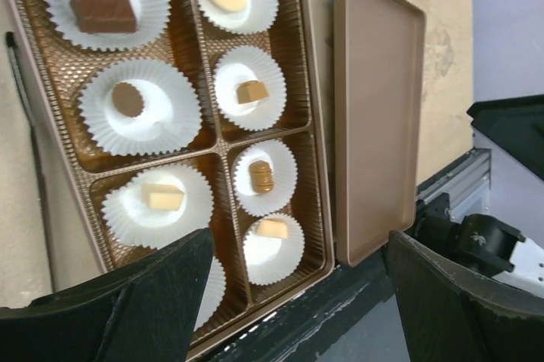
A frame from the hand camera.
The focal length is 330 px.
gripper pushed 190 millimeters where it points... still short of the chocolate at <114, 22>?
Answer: No
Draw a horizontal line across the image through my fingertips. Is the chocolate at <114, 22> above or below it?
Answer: Above
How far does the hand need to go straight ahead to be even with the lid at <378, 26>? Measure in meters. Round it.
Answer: 0.35 meters
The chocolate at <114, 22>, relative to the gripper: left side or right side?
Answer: Left
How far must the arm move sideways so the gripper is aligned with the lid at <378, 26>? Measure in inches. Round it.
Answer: 4 inches to the right
